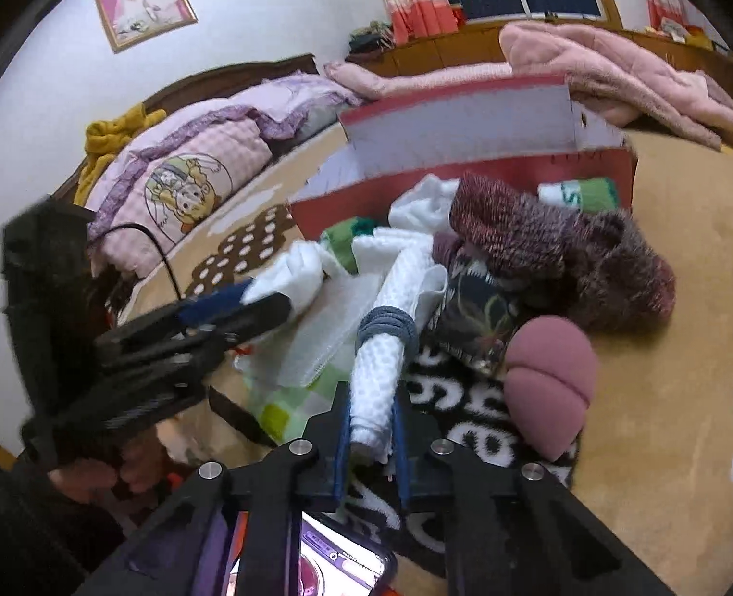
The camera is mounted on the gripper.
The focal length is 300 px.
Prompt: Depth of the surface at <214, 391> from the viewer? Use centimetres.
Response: 19.4 cm.

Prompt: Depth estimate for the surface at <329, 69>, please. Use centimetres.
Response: 106.8 cm.

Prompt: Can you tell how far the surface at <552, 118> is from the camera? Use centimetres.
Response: 23.1 cm.

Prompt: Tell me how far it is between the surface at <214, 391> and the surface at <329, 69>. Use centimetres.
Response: 142.9 cm.

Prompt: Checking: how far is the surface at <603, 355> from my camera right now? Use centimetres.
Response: 10.2 cm.

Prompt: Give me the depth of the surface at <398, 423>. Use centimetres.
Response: 8.8 cm.

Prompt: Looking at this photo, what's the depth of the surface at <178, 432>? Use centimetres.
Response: 18.9 cm.

